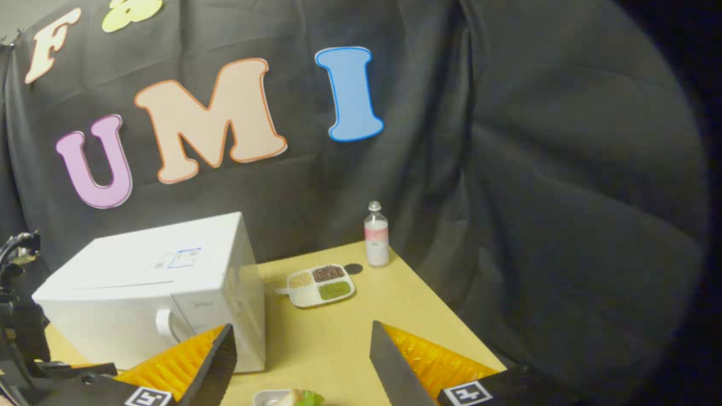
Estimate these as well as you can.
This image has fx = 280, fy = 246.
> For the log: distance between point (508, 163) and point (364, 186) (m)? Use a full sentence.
Measured point to point, point (508, 163) and point (364, 186) are 0.456 meters apart.
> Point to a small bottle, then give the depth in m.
(377, 235), 0.687 meters
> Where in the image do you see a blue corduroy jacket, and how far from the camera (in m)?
I don't see a blue corduroy jacket.
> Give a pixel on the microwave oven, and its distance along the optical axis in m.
(155, 289), 0.282 meters
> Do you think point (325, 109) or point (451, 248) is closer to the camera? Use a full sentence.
From the camera's viewpoint, the closer of point (325, 109) and point (451, 248) is point (325, 109).
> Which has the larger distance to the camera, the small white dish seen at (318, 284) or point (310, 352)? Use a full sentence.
Looking at the small white dish seen at (318, 284) and point (310, 352), the one further back is the small white dish seen at (318, 284).
